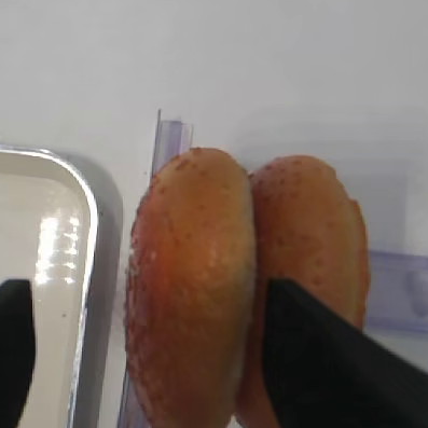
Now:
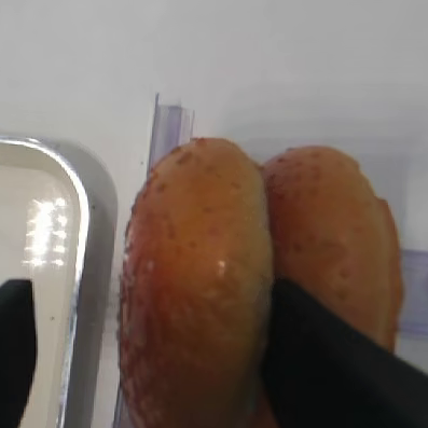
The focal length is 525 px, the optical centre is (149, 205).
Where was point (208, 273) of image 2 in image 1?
[202, 260]
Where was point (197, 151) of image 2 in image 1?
[193, 158]
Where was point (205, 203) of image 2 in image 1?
[199, 202]
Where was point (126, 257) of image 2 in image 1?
[132, 251]
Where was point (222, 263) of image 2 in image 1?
[213, 252]
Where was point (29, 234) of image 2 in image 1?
[40, 237]
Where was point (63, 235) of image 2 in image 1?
[74, 238]
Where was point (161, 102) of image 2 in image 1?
[163, 118]
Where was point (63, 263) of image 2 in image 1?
[73, 264]
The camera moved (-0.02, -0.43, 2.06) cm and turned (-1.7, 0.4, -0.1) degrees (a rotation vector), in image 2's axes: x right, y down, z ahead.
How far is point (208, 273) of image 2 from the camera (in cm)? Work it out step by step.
In image 1: (202, 260)
Lens distortion: small
Without the rotation = (202, 260) rotated by (1.7, -0.4, 0.1) degrees = (198, 244)
Parallax in y = 244 - 273 = -29 px
Pixels from centre = 244 - 205 = 39 px
Depth = (focal length * move down - pixels from centre * move ahead) / parallax = (525 * (-0.43) - 39 * 2.06) / (-29) = (-225.75 - 80.34) / (-29) = -306.09 / (-29) = 10.6 cm
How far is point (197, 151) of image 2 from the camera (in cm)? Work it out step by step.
In image 1: (193, 158)
Lens distortion: small
Without the rotation = (193, 158) rotated by (1.7, -0.4, 0.1) degrees = (190, 142)
Parallax in y = 142 - 151 = -9 px, too small to triangulate
Depth by eye: about 13.3 cm
